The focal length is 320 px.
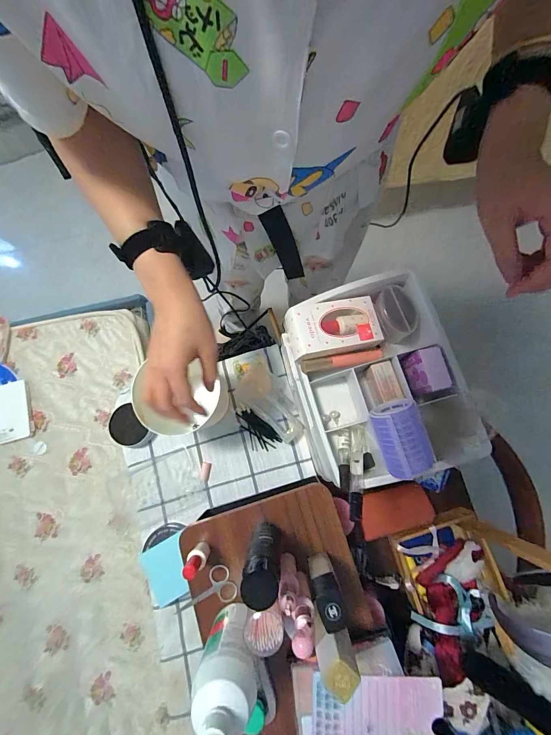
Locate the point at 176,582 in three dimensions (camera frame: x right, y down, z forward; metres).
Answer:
(-0.169, 0.367, 0.546)

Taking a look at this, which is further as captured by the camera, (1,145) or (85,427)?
(1,145)

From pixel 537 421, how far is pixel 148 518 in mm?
1969

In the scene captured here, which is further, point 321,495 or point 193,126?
point 321,495

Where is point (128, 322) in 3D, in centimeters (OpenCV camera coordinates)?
(-47.3, -14.4, 102.6)

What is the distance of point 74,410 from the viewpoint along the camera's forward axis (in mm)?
964

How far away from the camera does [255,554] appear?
1.131ft

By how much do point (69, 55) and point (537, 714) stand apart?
770 mm

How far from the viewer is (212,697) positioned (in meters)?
0.291

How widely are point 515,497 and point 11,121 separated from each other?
234.8 centimetres

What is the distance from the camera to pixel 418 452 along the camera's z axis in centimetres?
32.0

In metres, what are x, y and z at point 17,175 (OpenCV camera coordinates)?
(-1.254, -0.933, 1.549)

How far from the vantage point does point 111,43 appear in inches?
7.31

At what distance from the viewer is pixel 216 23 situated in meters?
0.174

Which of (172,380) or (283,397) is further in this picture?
(283,397)

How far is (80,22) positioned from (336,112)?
159 millimetres

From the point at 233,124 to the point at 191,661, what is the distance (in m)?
0.753

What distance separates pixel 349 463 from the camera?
37.1 centimetres

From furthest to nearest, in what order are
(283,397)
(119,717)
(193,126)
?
(119,717)
(283,397)
(193,126)

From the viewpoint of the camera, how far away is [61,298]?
151.0 cm

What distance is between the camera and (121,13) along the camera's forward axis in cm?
17.1

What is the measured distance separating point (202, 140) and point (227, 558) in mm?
467

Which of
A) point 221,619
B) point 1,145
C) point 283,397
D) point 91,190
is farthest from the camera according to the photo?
point 1,145
